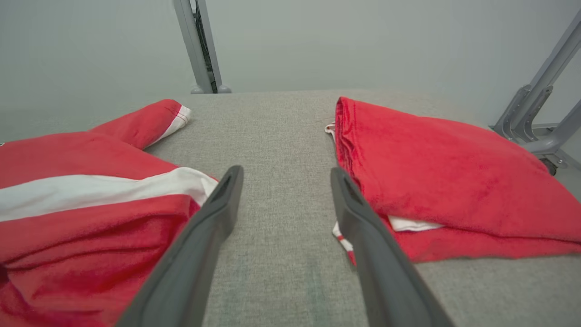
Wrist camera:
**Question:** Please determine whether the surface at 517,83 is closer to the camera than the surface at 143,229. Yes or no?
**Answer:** No

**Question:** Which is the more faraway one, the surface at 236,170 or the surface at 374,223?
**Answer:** surface at 236,170

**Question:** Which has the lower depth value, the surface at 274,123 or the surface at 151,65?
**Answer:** surface at 274,123

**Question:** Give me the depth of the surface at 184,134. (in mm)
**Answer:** 259

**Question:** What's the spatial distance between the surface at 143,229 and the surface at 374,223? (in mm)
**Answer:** 122

